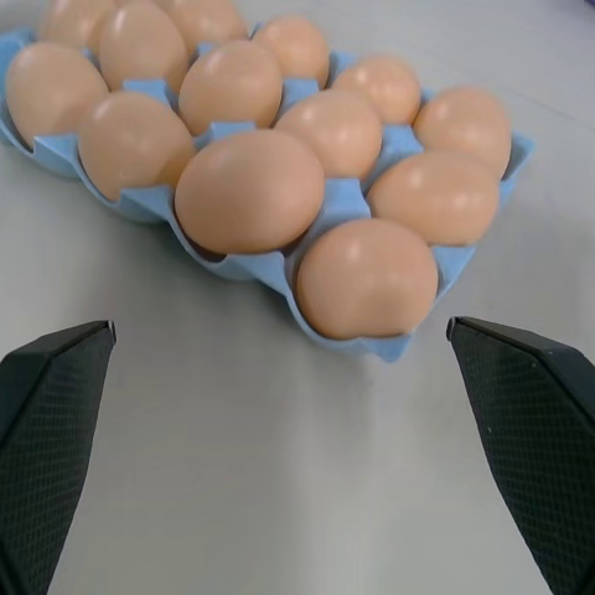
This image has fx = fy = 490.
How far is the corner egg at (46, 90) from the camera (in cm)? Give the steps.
Actual size ≈ 3.7 cm
Edges: (8, 108), (96, 68)
Apparent size = √((96 - 8)² + (108 - 68)²) = 97 px
Depth = focal length · actual size / apparent size = 490 · 3.7 / 97 = 18.7 cm
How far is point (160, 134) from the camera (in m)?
0.17
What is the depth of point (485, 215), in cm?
16.4
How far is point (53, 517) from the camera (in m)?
0.07
